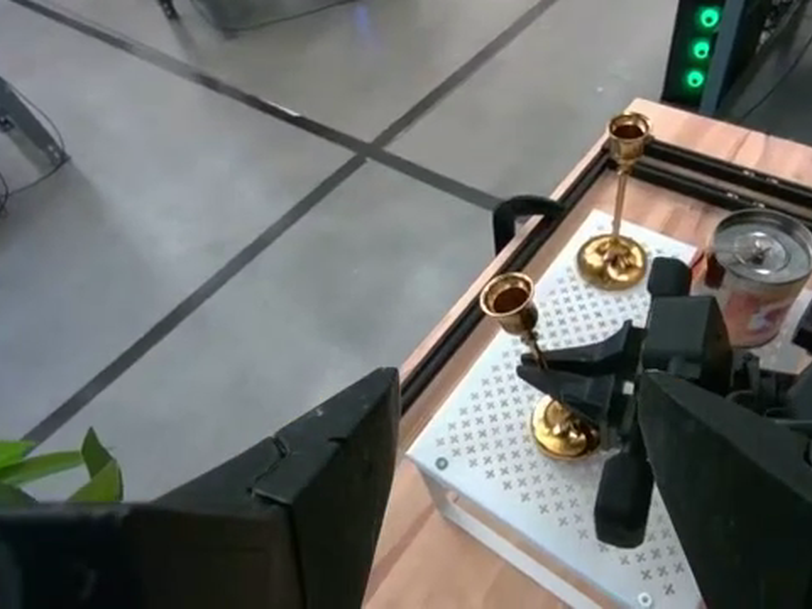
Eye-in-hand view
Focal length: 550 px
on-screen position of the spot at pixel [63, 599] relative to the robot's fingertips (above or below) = below
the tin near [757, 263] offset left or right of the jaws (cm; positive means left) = -20.3
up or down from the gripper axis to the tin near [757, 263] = down
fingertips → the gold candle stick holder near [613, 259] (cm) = 43.4
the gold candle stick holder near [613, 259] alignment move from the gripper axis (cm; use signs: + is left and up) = -12.2, -7.8
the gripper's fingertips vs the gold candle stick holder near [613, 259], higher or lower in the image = lower
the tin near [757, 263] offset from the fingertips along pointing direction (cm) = 30.2
